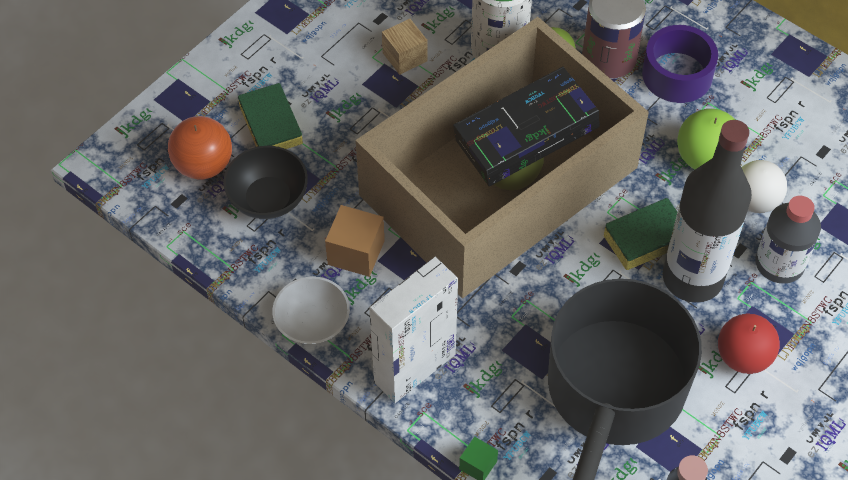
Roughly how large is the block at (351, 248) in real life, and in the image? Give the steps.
Real size: about 7.4 cm
Endpoints: (346, 269), (363, 211)
Size in pixels = sqrt((363 - 346)^2 + (269 - 211)^2) = 60 px
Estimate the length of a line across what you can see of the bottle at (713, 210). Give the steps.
Real size: about 7.5 cm
Endpoints: (680, 200), (744, 220)
Size in pixels = sqrt((744 - 680)^2 + (220 - 200)^2) = 67 px
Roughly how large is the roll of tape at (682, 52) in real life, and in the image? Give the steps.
Real size: about 10.7 cm
Endpoints: (670, 101), (689, 26)
Size in pixels = sqrt((689 - 670)^2 + (101 - 26)^2) = 77 px
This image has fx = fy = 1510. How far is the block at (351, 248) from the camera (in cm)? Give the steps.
Depth = focal length * real size / size in pixels = 1510 * 7.4 / 60 = 186.2 cm
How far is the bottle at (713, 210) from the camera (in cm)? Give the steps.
Depth = focal length * real size / size in pixels = 1510 * 7.5 / 67 = 169.0 cm
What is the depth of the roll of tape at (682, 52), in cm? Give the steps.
Depth = focal length * real size / size in pixels = 1510 * 10.7 / 77 = 209.8 cm
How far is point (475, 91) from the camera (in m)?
1.93
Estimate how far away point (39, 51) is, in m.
3.03
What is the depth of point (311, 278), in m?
1.83
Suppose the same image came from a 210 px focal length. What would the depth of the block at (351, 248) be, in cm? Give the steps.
Depth = focal length * real size / size in pixels = 210 * 7.4 / 60 = 25.9 cm
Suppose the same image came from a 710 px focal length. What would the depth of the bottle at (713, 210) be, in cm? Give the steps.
Depth = focal length * real size / size in pixels = 710 * 7.5 / 67 = 79.5 cm
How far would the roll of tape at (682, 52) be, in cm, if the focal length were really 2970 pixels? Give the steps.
Depth = focal length * real size / size in pixels = 2970 * 10.7 / 77 = 412.7 cm
